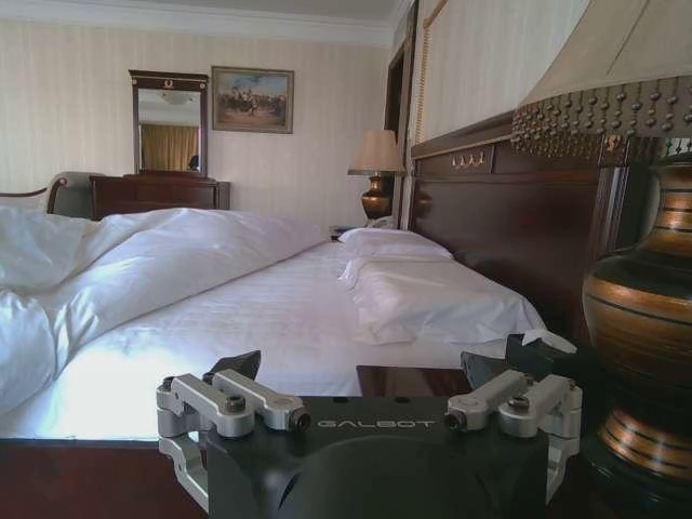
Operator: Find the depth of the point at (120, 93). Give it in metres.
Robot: ~4.161 metres.
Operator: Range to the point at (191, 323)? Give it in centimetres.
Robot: ~105.6 centimetres.
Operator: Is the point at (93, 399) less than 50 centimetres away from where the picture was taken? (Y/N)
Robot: N.
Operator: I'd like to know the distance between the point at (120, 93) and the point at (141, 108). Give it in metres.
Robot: ~0.263 metres.
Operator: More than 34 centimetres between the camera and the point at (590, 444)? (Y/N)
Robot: Y.
